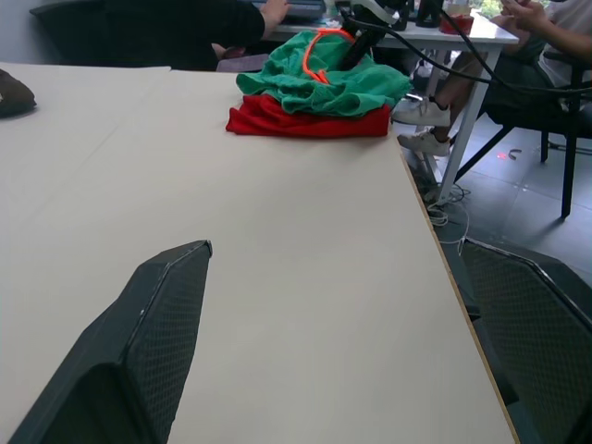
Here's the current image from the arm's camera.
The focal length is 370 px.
(1) between pixel [549, 56] and pixel [320, 204] which is further from camera
A: pixel [320, 204]
B: pixel [549, 56]
Solution: B
(2) How far would I have to move to get from pixel [341, 80] to pixel [567, 36] in a straight line?
A: 21.5 inches
B: 65.5 inches
C: 37.5 inches
D: 12.3 inches
Solution: C
(3) Quick sanity check: pixel [567, 36] more than 20 inches out from the camera?
A: Yes
B: No
Solution: A
(4) What's the distance to pixel [539, 55] from the camera position?
A: 47.0 inches
B: 73.7 inches
Solution: A
(5) Are the camera and pixel [430, 264] separated by more than 8.5 inches?
A: No
B: Yes
Solution: B
(6) How far does the camera sit from pixel [341, 80]?
A: 20.3 inches
B: 13.5 inches
Solution: A
(7) Could you tell me how far apart pixel [539, 55] and pixel [343, 114] really are?
A: 44.3 inches
B: 85.3 inches
Solution: A
(8) Estimate how far from the lens pixel [343, 114] is.
A: 18.4 inches
B: 32.1 inches
Solution: A
